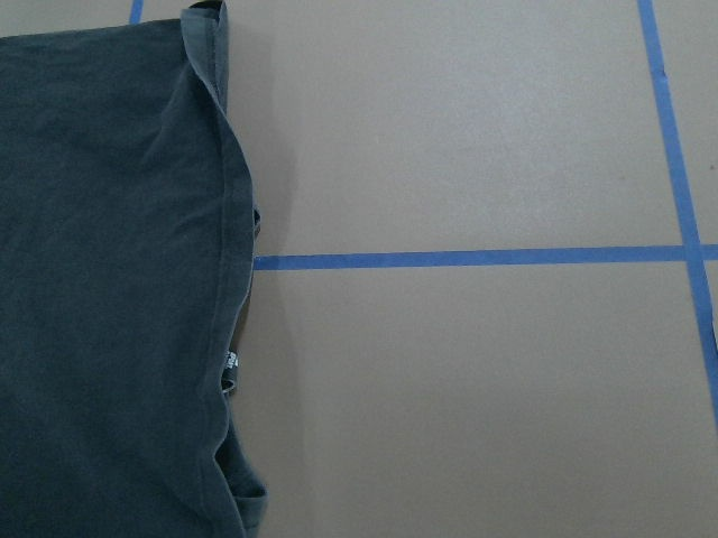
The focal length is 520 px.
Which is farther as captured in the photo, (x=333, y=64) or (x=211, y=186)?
(x=333, y=64)

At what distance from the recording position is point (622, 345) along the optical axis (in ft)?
0.98

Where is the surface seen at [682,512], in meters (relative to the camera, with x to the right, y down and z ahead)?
(0.167, 0.127, 0.267)

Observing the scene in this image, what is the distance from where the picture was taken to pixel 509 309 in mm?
313

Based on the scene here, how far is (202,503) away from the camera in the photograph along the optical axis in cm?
28.3

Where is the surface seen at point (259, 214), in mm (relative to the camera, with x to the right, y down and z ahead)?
(-68, -36, 352)

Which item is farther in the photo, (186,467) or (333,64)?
(333,64)

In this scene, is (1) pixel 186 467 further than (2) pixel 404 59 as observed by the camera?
No

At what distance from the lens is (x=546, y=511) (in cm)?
27.5

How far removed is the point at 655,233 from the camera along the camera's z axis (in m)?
0.32

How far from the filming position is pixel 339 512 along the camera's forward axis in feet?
0.94

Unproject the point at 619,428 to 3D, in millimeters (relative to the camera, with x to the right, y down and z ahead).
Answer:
(142, 89, 284)

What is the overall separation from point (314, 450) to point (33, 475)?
0.559ft

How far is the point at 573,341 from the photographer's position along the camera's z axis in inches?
11.91

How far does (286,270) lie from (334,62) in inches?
6.62

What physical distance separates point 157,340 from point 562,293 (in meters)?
0.25

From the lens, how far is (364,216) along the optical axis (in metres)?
0.34

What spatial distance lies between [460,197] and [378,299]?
8.7cm

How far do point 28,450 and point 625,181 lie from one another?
407 millimetres

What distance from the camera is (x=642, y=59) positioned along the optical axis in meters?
0.36

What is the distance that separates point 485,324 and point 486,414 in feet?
0.17

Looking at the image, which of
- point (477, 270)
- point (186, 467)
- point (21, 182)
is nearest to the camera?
point (186, 467)

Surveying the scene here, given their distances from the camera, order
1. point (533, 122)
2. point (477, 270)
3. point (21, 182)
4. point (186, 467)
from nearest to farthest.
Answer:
point (186, 467)
point (477, 270)
point (533, 122)
point (21, 182)
